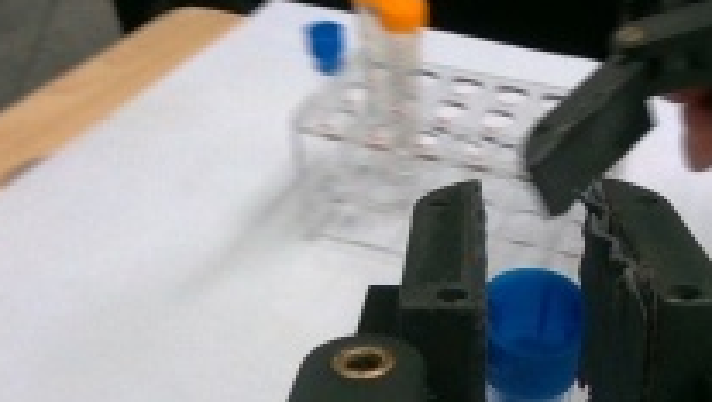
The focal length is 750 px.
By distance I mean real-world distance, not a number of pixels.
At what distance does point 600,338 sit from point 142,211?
373 millimetres

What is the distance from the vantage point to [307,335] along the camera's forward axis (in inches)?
13.74

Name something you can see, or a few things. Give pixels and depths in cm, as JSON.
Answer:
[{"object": "blue cap", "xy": [534, 338], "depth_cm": 8.5}]

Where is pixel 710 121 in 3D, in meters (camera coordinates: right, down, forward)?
(0.099, -0.022, 0.198)

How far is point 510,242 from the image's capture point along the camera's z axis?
0.36 metres

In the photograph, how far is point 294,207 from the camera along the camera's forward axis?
42.5 centimetres

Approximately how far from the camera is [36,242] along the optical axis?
41.8 cm

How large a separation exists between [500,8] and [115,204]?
0.78m

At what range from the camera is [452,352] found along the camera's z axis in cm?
7.5

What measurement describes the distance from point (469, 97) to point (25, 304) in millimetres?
236

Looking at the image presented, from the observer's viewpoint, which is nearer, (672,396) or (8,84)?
(672,396)

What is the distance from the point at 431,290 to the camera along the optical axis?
0.255 ft

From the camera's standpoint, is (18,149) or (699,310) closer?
(699,310)

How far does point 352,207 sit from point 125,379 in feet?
0.43

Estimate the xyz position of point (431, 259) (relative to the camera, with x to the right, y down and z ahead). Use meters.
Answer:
(0.009, 0.007, 0.085)

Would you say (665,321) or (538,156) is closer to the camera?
(665,321)

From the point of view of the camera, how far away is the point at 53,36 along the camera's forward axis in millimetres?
2073

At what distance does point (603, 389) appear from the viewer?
0.09 m
